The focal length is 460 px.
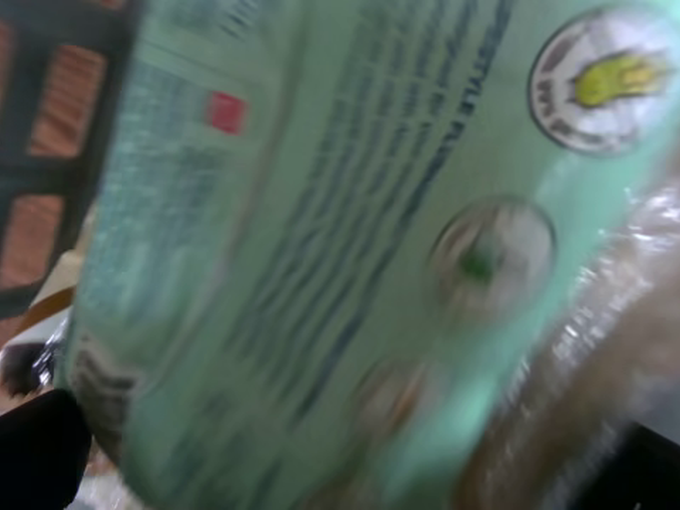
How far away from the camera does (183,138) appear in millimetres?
68

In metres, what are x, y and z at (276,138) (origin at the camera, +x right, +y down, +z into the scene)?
(-0.009, -0.017, 0.066)

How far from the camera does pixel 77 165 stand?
0.371 ft

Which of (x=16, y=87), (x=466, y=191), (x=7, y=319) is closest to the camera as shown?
(x=466, y=191)

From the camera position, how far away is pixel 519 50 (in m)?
0.060

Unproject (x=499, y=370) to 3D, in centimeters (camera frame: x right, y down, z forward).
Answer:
(2.2, 1.6, 6.6)

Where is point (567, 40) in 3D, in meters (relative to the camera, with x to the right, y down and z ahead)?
(0.028, -0.027, 0.059)

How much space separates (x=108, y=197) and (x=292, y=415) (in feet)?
0.148

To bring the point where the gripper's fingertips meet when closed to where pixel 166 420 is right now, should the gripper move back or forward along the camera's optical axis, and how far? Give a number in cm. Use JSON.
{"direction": "back", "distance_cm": 2.2}

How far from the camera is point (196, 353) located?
0.070m

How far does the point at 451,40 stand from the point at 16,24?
83mm

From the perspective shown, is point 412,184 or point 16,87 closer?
point 412,184

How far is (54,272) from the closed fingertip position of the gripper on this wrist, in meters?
0.079

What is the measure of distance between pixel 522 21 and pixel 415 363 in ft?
0.153

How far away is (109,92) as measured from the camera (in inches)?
4.38

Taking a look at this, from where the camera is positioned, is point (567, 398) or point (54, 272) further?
point (54, 272)

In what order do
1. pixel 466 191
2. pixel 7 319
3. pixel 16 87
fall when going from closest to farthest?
1. pixel 466 191
2. pixel 16 87
3. pixel 7 319

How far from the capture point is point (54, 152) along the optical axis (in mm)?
106

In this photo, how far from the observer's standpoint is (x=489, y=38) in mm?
60

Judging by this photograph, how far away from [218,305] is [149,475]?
0.033 m

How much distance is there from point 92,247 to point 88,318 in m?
0.012

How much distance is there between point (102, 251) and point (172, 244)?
0.53 inches

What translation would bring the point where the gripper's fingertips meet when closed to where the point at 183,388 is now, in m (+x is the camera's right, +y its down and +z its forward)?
(-0.017, -0.013, -0.024)

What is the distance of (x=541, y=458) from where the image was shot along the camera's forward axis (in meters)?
0.079

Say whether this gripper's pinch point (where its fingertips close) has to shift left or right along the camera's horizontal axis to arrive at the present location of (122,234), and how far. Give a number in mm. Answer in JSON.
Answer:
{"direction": "left", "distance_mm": 27}

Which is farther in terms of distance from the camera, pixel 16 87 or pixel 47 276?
pixel 47 276

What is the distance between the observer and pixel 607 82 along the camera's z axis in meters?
0.058
